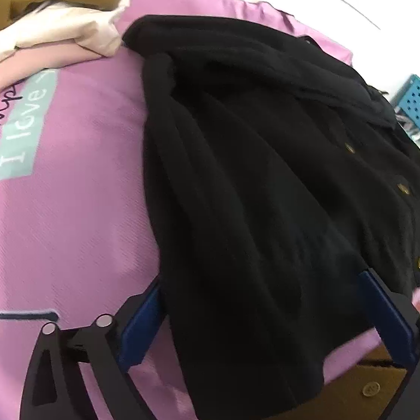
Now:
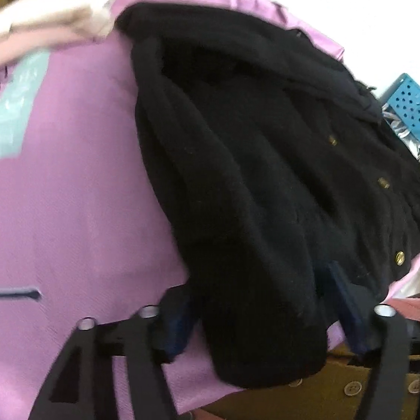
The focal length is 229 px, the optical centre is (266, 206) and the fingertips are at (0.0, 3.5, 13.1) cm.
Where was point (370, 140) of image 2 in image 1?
[386, 146]
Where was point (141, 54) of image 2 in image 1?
[151, 71]
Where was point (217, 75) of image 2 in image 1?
[228, 88]
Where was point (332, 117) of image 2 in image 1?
[347, 124]
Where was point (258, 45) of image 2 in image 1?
[268, 56]
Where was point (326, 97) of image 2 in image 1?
[339, 104]
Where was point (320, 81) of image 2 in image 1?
[333, 89]
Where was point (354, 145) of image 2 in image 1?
[370, 151]
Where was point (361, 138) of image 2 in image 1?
[377, 144]
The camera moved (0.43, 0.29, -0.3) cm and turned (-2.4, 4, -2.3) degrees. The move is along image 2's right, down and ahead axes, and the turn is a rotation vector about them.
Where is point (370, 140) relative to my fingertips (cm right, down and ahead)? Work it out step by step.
In image 1: (386, 146)
Lens distortion: too large to triangulate
Estimated depth ~ 26.5 cm
Right of the camera ~ 13.5 cm
Down from the camera ~ -8.5 cm
Offset = (right, down, depth) - fingertips = (13.5, -8.5, 26.5) - (0.0, 3.5, 13.1) = (13.5, -12.0, 13.4) cm
Between the fingers? no
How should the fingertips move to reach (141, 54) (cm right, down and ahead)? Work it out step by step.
In image 1: (151, 71)
Lens distortion: too large to triangulate
Estimated depth ~ 12.3 cm
Right of the camera ~ -9.2 cm
Down from the camera ~ -11.3 cm
Offset = (right, down, depth) - fingertips = (-9.2, -11.3, 12.3) - (0.0, 3.5, 13.1) = (-9.2, -14.8, -0.8) cm
Between the fingers? no
